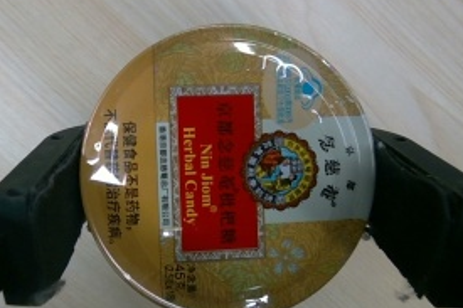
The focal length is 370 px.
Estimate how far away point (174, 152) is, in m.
0.072
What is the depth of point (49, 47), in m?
0.160
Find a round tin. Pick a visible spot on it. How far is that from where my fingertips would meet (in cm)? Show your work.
Where the fingertips would meet: at (220, 147), depth ≈ 11.2 cm
Round tin: at (228, 167), depth ≈ 7.2 cm
Ahead = object depth - fingertip depth = 7.2 - 11.2 = -4.0 cm
Right of the fingertips ≈ -0.2 cm
Down from the fingertips ≈ 0.2 cm
Straight-line distance = √(ahead² + right² + down²) = √((-4.0)² + (-0.2)² + 0.2²) = 4.0 cm
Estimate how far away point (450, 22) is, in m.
0.180
